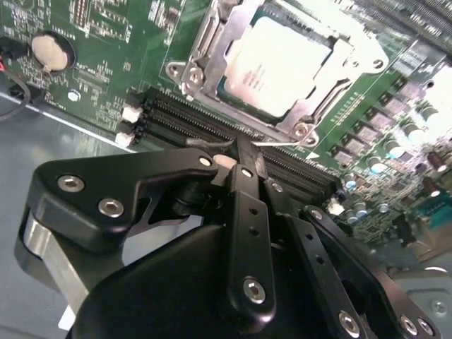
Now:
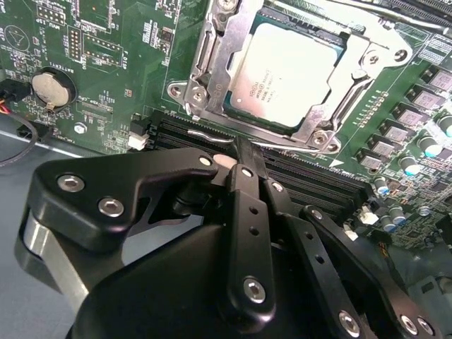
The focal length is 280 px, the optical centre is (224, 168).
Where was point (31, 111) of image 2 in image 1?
[25, 72]
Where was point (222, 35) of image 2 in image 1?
[224, 23]
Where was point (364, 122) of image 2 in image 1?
[340, 120]
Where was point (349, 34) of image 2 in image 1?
[336, 39]
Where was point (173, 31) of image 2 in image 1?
[178, 13]
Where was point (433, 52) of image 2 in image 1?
[405, 65]
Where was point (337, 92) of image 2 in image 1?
[320, 89]
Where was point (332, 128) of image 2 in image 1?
[312, 123]
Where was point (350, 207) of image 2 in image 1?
[320, 198]
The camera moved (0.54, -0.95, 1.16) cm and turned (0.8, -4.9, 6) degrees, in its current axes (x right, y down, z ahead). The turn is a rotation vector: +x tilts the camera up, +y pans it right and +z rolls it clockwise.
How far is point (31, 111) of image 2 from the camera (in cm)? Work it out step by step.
Same point in image 1: (25, 72)
Lens distortion: small
Without the rotation = (25, 72) rotated by (-0.8, 4.9, -6) degrees = (52, 100)
Disparity in x = 52 - 31 = 21 px
Pixels from centre = 52 - 224 = -172 px
Depth = (focal length × move right - pixels from centre × move ahead) / disparity = (280 × 0.54 - (-172) × 1.16) / 21 = (151.2 - (-199.52)) / 21 = 350.72 / 21 = 16.7 cm
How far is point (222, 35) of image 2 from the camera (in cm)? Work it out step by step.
Same point in image 1: (224, 23)
Lens distortion: small
Without the rotation = (224, 23) rotated by (-0.8, 4.9, -6) degrees = (233, 27)
Disparity in x = 233 - 222 = 11 px
Pixels from centre = 233 - 224 = 9 px
Depth = (focal length × move right - pixels from centre × move ahead) / disparity = (280 × 0.54 - 9 × 1.16) / 11 = (151.2 - 10.44) / 11 = 140.76 / 11 = 12.8 cm
